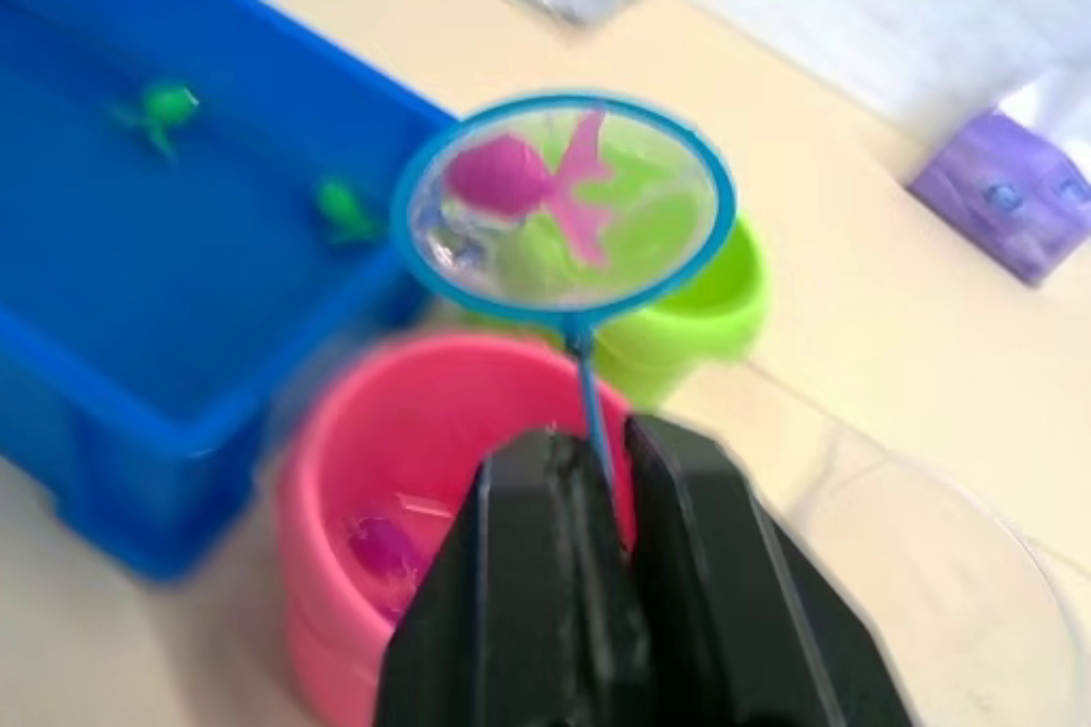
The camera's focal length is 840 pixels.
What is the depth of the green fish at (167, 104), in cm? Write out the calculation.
True size ≈ 2.7 cm
Edge pixels: (145, 133), (182, 86)
Apparent size = √((182 − 145)² + (133 − 86)²) = 60 px
Distance from the camera = focal length × true size / apparent size = 840 × 2.7 / 60 = 37.8 cm
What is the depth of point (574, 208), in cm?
18.8
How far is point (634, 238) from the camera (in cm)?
18.4
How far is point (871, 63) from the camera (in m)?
0.726
